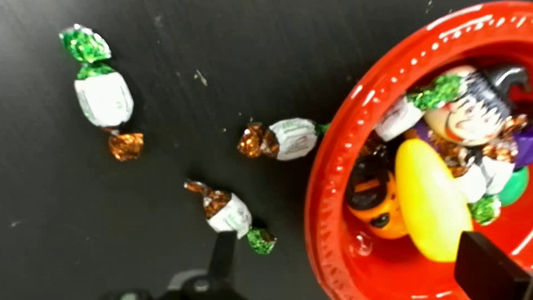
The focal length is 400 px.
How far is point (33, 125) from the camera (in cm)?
18.8
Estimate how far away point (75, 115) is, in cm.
19.1
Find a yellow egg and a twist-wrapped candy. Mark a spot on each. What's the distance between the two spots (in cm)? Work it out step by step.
Yellow egg: at (432, 200), depth ≈ 18.7 cm
Twist-wrapped candy: at (104, 95), depth ≈ 17.8 cm
Offset across the image ≈ 15.5 cm
Depth offset = 18.7 − 17.8 = 0.9 cm
Straight-line distance = √(offset across the image² + depth offset²) = √(15.5² + 0.9²) = 15.5 cm
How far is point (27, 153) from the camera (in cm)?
19.2
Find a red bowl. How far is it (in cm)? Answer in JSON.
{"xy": [393, 289], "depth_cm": 22.6}
